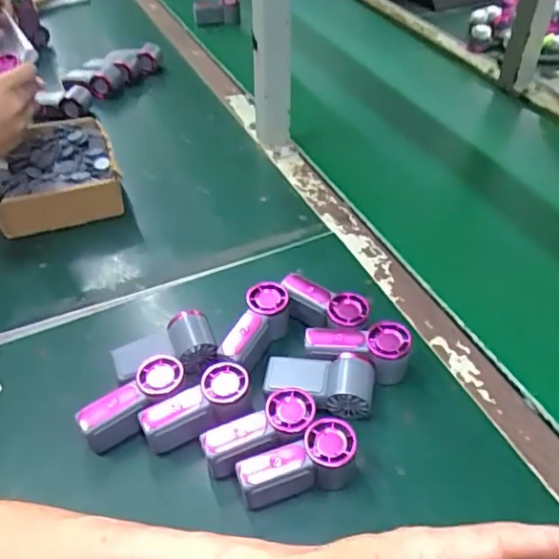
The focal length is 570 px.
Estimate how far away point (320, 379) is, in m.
0.482
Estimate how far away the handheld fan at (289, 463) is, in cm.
44.5
